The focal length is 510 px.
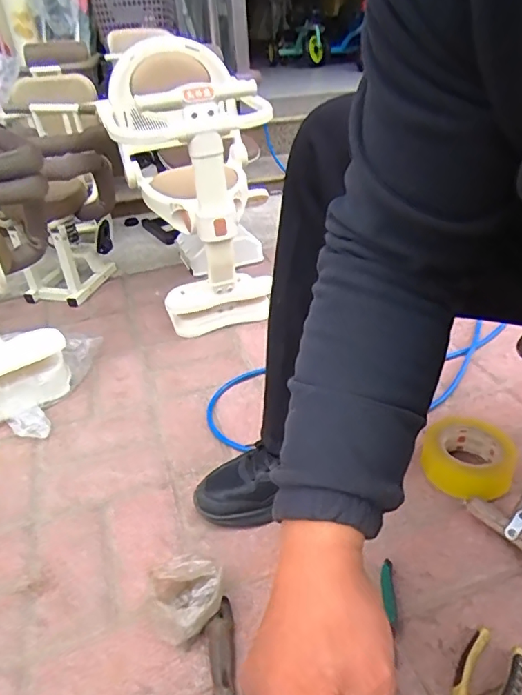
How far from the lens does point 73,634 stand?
0.594m

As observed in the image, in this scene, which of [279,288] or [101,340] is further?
[101,340]

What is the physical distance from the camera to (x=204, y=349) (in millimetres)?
1067

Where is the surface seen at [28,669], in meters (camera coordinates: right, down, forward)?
(-0.260, 0.360, 0.567)

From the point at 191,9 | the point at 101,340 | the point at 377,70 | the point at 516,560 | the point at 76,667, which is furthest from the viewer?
the point at 191,9

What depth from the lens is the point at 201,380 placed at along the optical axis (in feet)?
3.205

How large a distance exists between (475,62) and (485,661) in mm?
576

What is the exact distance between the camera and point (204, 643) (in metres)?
0.575

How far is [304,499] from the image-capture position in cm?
31.4

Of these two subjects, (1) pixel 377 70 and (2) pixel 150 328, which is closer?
(1) pixel 377 70

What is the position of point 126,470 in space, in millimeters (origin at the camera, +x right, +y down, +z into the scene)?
(-212, 195, 802)

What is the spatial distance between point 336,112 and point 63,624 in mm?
636

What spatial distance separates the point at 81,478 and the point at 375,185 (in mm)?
667

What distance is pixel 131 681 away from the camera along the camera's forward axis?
1.799 feet

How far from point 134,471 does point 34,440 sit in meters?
0.200

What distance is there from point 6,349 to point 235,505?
0.484 meters

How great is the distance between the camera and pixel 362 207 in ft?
1.110

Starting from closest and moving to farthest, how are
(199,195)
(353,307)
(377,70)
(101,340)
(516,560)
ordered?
(377,70) → (353,307) → (516,560) → (199,195) → (101,340)

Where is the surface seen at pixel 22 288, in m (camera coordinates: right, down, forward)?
(-0.592, -0.146, 1.258)

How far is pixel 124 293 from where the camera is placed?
130.8 centimetres

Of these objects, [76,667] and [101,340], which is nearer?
[76,667]

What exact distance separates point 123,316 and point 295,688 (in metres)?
1.034

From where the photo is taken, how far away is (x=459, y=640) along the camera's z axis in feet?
1.834
